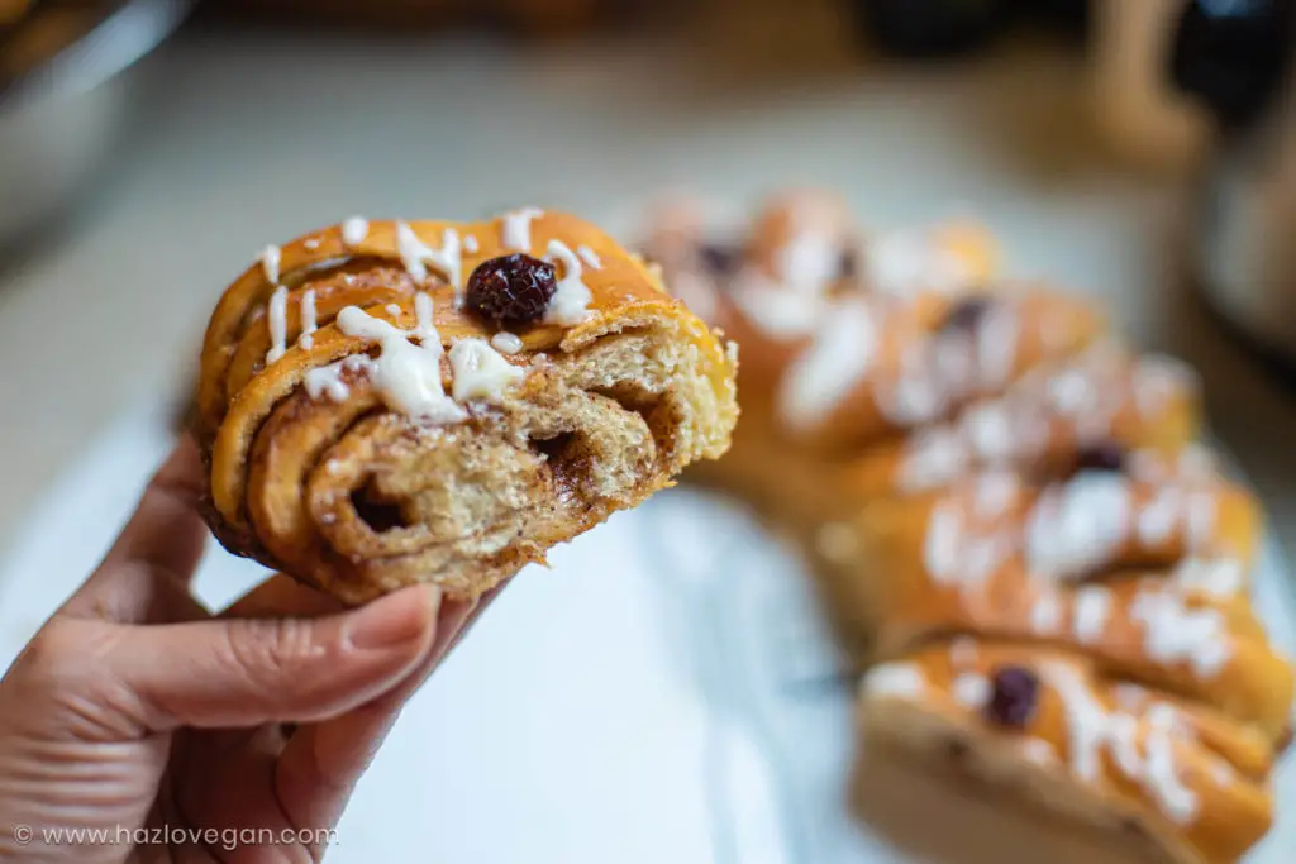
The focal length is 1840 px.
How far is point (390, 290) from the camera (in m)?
0.340
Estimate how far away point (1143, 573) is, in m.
0.487
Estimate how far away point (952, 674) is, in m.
0.457
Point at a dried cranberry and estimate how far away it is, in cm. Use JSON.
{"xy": [511, 289], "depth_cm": 33.1}
